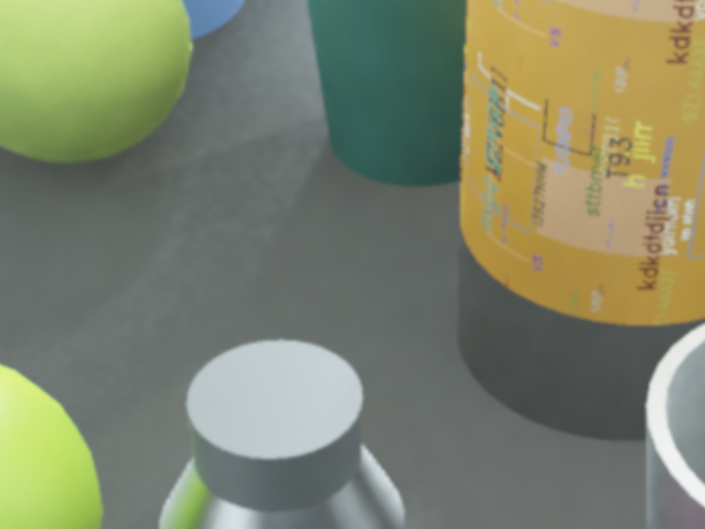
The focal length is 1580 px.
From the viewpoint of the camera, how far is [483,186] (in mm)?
392

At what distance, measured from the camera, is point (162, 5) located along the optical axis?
0.487m

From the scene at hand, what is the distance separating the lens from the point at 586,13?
34.0 centimetres

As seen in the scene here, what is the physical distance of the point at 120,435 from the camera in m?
0.416

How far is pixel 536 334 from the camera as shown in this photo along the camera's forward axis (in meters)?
0.399

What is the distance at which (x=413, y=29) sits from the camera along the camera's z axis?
0.461m
